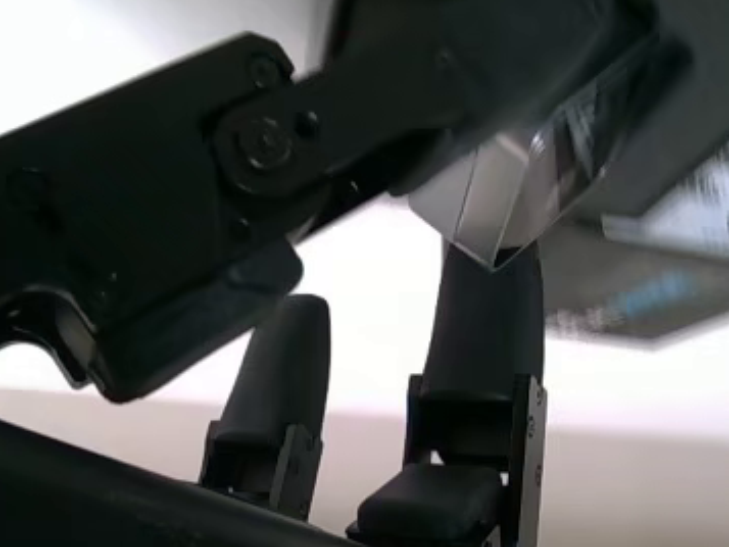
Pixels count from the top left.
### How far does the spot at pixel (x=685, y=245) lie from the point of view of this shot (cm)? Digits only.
22.4

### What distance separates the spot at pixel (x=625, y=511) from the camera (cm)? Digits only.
71.3

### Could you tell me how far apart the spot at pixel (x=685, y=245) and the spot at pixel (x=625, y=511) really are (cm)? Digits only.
55.8

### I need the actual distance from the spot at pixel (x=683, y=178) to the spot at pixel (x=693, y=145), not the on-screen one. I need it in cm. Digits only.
1.5

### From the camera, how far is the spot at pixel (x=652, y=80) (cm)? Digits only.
14.9

